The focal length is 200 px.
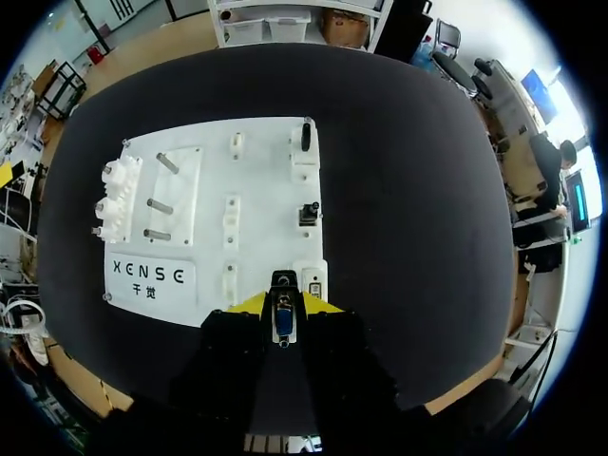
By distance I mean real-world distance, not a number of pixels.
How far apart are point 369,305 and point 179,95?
16.30 inches

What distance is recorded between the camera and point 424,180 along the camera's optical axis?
236 millimetres

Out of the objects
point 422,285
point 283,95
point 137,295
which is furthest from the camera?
point 283,95

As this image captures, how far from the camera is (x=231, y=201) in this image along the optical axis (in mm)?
208

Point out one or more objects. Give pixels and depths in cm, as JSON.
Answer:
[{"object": "dark-backed plug", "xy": [283, 318], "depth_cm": 9.6}, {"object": "long socket", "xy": [313, 281], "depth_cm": 14.4}]

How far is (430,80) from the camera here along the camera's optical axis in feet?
0.94

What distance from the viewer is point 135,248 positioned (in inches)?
7.59

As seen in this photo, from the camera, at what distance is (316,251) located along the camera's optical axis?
0.672ft

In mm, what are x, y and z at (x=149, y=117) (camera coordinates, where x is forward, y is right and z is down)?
(236, -237, -174)

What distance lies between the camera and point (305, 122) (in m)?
0.22

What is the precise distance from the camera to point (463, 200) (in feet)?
0.77

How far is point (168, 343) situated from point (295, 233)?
0.701 ft

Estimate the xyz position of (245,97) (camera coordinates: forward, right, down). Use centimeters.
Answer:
(24.6, -6.9, -18.1)

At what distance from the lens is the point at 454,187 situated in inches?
9.39

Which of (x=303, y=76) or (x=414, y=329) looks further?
(x=303, y=76)

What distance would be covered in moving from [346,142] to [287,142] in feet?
0.25

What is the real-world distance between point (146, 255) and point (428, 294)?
0.36 meters

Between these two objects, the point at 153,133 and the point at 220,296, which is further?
the point at 153,133
